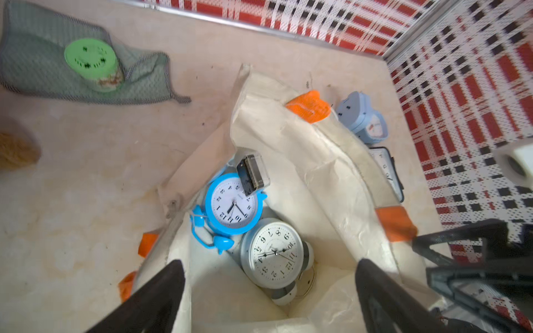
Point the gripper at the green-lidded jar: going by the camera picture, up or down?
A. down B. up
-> B
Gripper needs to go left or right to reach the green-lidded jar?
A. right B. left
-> B
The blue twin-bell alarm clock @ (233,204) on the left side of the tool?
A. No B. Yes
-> B
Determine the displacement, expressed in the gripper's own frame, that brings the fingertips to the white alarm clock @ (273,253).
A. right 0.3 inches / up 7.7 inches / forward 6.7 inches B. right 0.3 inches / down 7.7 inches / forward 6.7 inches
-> B
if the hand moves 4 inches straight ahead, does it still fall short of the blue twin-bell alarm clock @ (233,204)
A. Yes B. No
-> A
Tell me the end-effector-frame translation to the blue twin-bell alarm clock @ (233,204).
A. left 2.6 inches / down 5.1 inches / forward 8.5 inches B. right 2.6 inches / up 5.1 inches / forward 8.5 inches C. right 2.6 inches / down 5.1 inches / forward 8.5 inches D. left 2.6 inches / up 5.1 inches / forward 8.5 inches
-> A
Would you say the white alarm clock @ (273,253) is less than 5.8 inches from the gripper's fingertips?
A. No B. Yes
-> A
